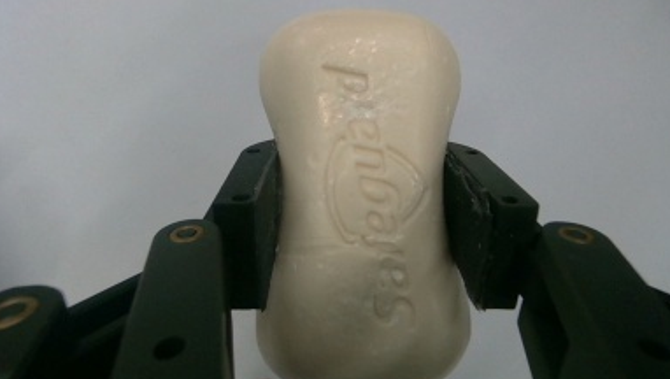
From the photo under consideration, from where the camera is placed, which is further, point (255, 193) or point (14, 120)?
point (14, 120)

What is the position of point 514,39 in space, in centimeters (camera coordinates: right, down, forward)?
(9.9, -8.3, 20.6)

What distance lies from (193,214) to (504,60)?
0.590ft

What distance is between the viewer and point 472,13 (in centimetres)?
20.8

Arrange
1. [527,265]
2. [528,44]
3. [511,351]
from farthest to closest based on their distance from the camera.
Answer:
[528,44] → [511,351] → [527,265]

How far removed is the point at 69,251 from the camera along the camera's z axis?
0.571 ft

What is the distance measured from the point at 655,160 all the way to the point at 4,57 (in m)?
0.341

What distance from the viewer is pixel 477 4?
0.210 meters

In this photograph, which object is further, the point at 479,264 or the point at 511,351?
the point at 511,351

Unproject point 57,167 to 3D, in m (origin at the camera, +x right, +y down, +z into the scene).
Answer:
(-0.134, -0.011, 0.182)

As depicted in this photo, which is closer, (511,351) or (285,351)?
(285,351)

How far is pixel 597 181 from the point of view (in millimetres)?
193

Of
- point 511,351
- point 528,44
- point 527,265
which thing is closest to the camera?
point 527,265

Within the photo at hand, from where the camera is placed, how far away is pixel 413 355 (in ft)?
0.276

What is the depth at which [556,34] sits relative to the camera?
0.208 meters

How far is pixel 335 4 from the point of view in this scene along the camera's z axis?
0.675 ft

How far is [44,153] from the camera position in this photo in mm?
183

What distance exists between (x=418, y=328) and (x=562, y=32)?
0.203 meters

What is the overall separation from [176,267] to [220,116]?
140mm

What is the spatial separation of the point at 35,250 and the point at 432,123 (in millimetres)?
185

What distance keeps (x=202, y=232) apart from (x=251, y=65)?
5.67 inches

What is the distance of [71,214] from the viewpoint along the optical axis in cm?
17.8

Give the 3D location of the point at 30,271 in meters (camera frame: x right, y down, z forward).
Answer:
(-0.137, 0.037, 0.171)
